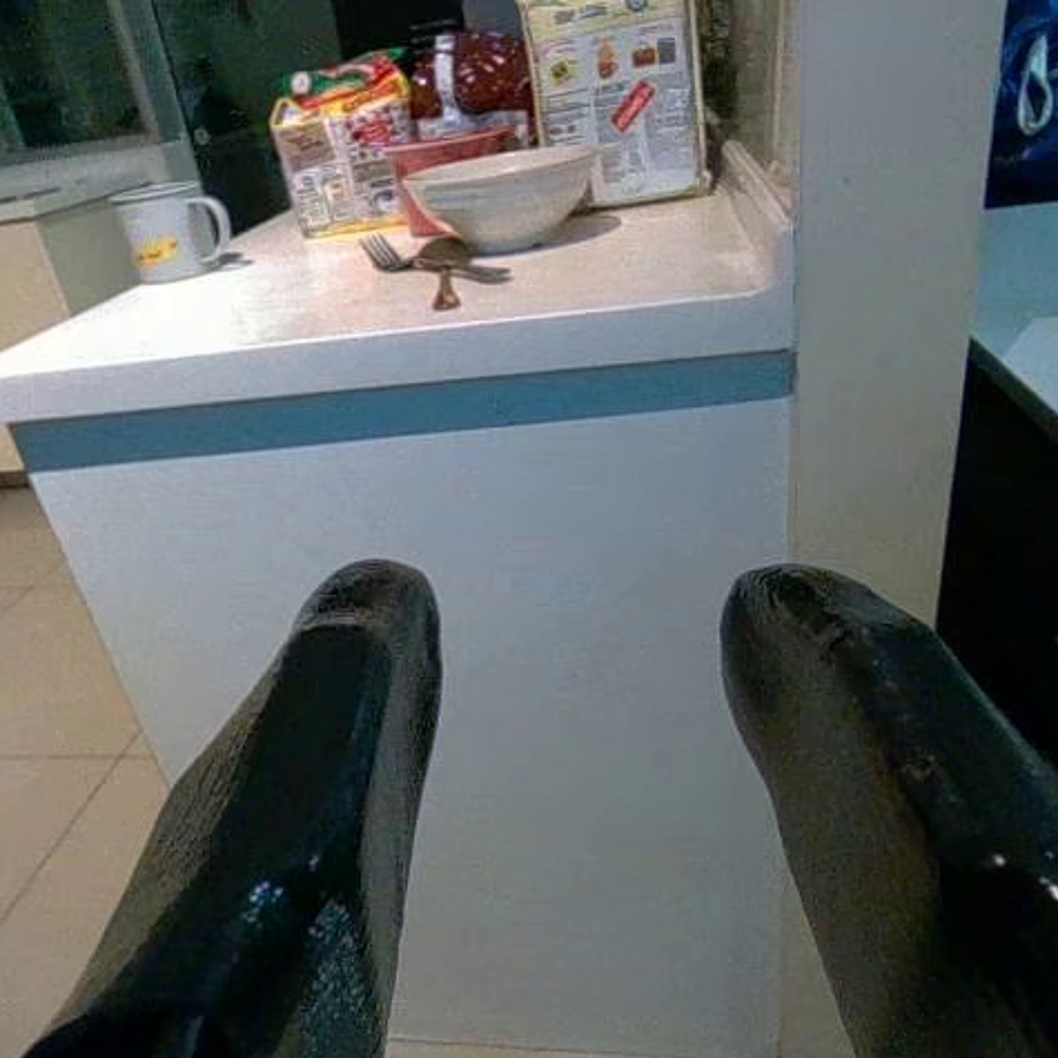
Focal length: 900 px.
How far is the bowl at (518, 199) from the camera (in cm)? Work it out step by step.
Actual size ≈ 12.0 cm
Edges: (433, 216), (586, 187)
Size in pixels = √((586 − 433)² + (216 − 187)²) = 156 px
Depth = focal length × actual size ÷ size in pixels = 900 × 12.0 ÷ 156 = 69.2 cm
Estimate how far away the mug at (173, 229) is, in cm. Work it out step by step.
Actual size ≈ 9.3 cm
Edges: (129, 241), (228, 216)
Size in pixels = √((228 − 129)² + (241 − 216)²) = 102 px
Depth = focal length × actual size ÷ size in pixels = 900 × 9.3 ÷ 102 = 82.1 cm
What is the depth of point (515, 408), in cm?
56.5
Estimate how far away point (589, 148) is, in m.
0.773
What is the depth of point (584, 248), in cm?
67.6
